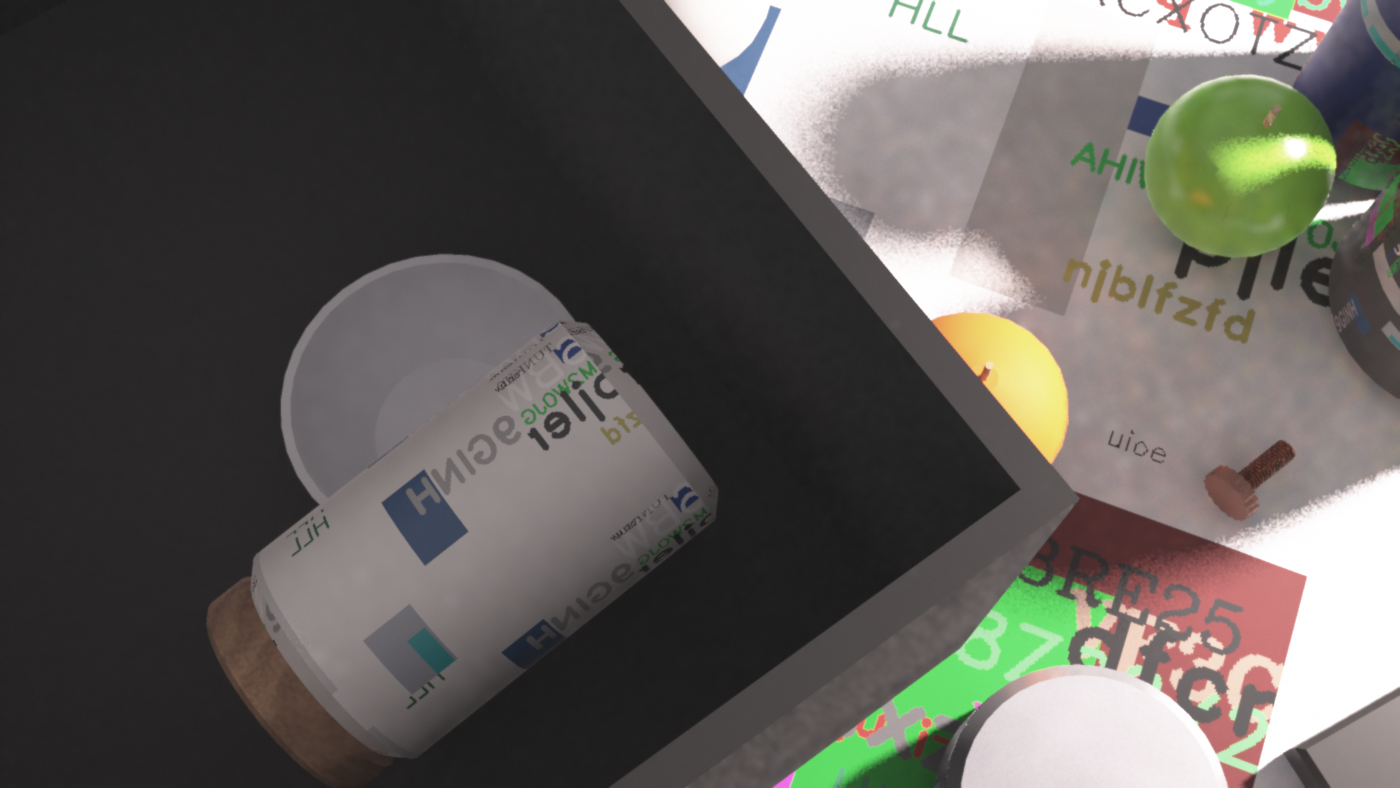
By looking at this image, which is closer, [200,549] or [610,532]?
[610,532]

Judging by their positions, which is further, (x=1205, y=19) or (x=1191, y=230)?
(x=1205, y=19)

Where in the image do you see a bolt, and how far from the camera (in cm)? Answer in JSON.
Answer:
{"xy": [1244, 482], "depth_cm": 51.4}

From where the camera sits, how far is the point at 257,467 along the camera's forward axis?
0.531 metres

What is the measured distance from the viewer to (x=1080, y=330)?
1.813ft

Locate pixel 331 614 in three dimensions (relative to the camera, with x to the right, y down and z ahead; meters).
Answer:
(-0.096, 0.057, 0.409)

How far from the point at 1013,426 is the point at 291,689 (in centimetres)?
19.8

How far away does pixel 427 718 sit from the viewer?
16.60 inches

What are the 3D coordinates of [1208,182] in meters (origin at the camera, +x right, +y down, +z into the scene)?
(0.168, -0.070, 0.519)

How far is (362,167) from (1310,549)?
357 mm

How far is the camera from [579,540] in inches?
16.36

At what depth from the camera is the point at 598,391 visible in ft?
1.363

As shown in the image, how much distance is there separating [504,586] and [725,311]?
0.121 m

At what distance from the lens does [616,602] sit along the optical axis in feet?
1.690

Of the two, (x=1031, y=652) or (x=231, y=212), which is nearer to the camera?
(x=1031, y=652)

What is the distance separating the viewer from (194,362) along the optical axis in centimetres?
54.4

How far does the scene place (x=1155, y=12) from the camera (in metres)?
0.599

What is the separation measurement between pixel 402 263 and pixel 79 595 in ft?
0.499
